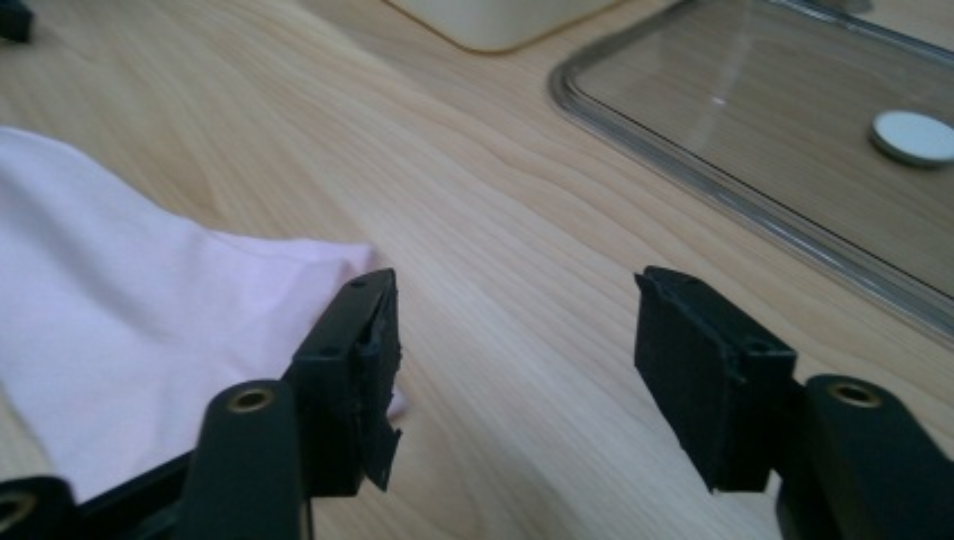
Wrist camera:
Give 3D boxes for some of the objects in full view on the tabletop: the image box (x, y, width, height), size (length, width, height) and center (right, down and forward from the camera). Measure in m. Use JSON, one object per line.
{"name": "black plastic part", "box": [634, 268, 162, 222], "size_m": [0.046, 0.013, 0.070], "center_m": [0.043, 0.030, 0.112]}

